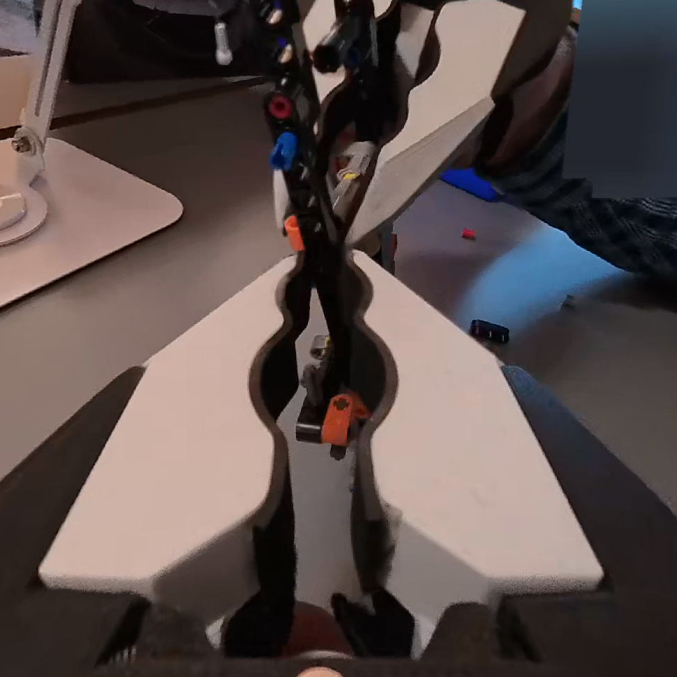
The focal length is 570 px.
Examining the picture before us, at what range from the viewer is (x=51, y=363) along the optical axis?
0.272 metres

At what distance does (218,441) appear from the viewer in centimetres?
8.1

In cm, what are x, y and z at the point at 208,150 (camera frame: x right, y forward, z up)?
(-11.4, 48.4, 16.5)

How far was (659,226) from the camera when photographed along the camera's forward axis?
0.361 metres

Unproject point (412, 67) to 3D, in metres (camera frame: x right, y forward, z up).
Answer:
(0.027, 0.205, 0.100)

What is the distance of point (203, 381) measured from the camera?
91mm

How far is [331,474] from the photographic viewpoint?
0.255 metres

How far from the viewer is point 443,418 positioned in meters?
0.085

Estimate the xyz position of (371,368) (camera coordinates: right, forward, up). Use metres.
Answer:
(0.006, 0.100, -0.005)

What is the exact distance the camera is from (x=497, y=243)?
17.66 inches

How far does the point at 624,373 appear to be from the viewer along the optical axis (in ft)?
1.153

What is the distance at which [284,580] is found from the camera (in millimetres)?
214
